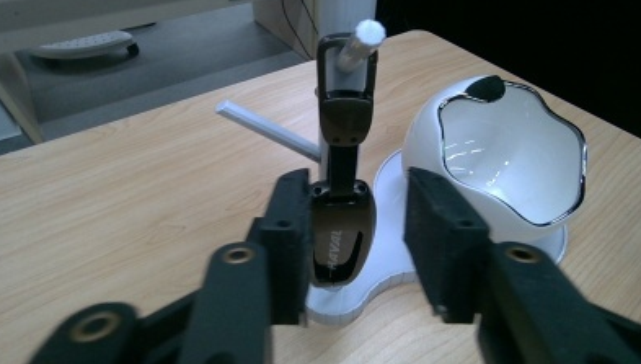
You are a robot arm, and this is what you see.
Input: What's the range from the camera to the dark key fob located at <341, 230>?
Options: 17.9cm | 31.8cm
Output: 17.9cm
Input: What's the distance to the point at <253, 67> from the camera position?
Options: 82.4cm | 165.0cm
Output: 165.0cm
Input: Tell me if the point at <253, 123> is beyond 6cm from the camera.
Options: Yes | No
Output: Yes
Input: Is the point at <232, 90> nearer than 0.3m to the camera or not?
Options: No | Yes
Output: No
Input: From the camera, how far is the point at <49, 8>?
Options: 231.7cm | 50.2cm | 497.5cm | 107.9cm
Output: 107.9cm
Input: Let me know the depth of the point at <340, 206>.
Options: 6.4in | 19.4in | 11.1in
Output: 6.4in
